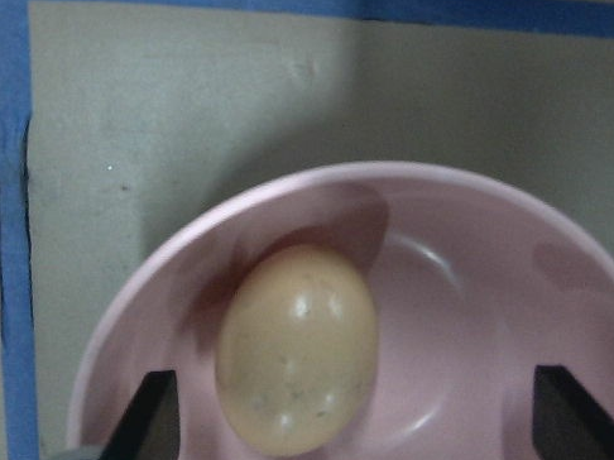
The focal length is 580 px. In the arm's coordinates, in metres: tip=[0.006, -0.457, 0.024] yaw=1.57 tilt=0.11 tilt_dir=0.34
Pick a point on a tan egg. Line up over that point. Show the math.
Tan egg: pixel (296, 346)
Where the gripper would land: (350, 382)
Error right in the image ≈ -0.015 m
Error up in the image ≈ 0.017 m
Image right, in the arm's axes = (cos(yaw), sin(yaw)) = (cos(1.57), sin(1.57)) = (0.001, 1.000)
Image up, in the arm's axes = (-sin(yaw), cos(yaw)) = (-1.000, 0.001)
Move = error right × image right + error up × image up = -0.015 × (0.001, 1.000) + 0.017 × (-1.000, 0.001) = (-0.017, -0.015) m
Target = tip + move = (0.006, -0.457) + (-0.017, -0.015) = (-0.011, -0.472) m
Distance to move = √((-0.017)² + (-0.015)²) = 0.023 m
Lined up before moving (within 0.02 m)? 0.023 ≥ 0.02, so no
